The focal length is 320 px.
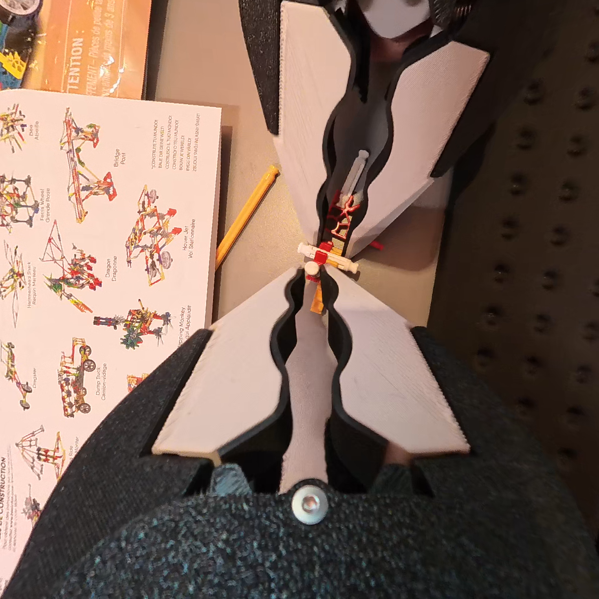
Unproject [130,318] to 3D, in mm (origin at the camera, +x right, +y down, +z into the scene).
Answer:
(-94, 11, 184)

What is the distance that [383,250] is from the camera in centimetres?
17.7

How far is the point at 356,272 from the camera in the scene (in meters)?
0.18

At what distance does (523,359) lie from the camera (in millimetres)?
151

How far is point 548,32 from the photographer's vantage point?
143 mm

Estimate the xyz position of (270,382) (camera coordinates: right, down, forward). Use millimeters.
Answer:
(-7, 21, 78)

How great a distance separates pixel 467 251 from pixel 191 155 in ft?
0.50

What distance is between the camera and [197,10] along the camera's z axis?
7.30 inches

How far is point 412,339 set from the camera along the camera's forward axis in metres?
0.09

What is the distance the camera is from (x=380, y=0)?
10.7cm

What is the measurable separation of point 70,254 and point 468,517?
0.704 feet

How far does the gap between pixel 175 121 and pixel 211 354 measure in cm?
14.6

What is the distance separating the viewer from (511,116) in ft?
0.48

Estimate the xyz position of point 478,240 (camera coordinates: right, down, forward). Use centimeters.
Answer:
(8.9, -2.9, 15.3)

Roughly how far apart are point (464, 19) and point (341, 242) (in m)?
0.10

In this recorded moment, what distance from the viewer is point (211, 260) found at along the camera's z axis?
0.591 feet

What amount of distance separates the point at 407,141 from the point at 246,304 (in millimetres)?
84

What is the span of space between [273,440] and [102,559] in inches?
1.30
